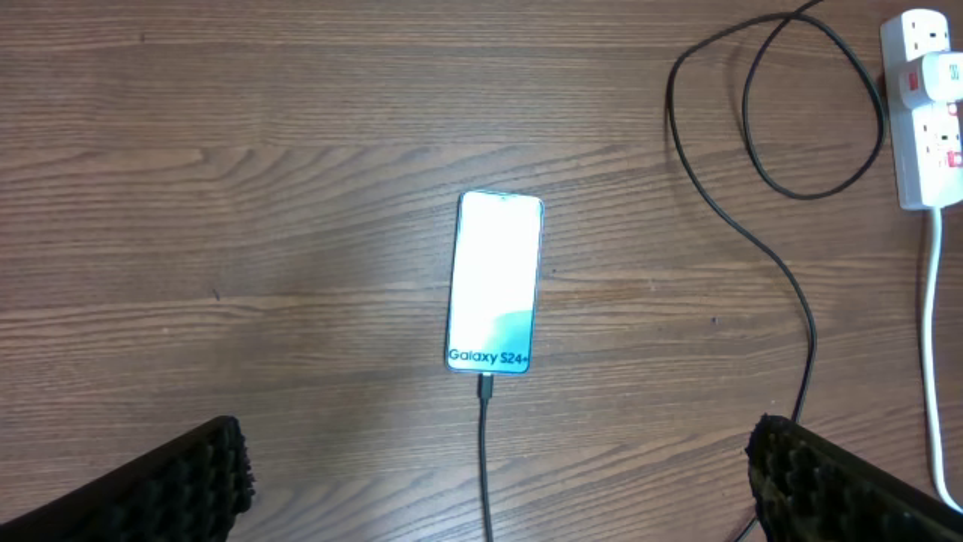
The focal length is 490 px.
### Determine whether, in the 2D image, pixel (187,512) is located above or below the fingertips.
below

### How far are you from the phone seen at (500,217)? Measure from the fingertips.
about 350 mm

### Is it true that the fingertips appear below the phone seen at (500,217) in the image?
yes

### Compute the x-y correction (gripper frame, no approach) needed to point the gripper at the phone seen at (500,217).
right: 15 mm, then down: 76 mm

